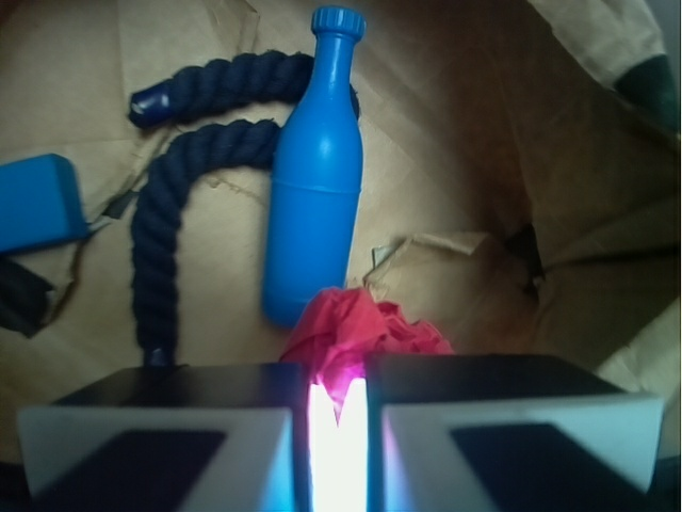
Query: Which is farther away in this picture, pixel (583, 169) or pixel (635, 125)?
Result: My answer is pixel (583, 169).
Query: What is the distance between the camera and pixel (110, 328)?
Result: 5.8 inches.
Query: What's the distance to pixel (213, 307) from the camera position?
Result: Its depth is about 6.2 inches.
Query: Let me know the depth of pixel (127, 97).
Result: Approximately 5.5 inches.
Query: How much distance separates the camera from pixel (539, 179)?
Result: Somewhere near 4.8 inches.
